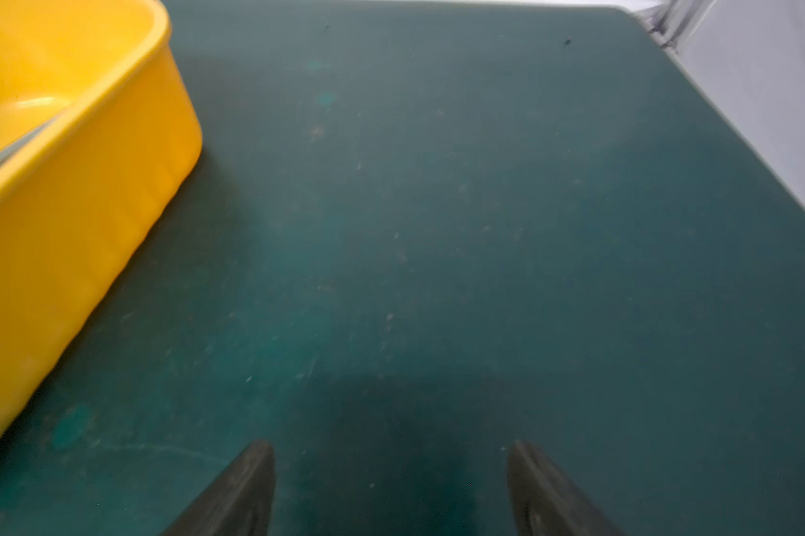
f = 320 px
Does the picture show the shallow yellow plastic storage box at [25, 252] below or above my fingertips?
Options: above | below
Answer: above
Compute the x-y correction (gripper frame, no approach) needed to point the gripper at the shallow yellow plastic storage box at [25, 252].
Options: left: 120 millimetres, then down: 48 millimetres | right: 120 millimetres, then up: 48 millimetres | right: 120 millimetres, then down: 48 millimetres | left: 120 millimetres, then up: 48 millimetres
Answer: left: 120 millimetres, then up: 48 millimetres
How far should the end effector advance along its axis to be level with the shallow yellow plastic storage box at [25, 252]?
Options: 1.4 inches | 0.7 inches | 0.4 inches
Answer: 1.4 inches
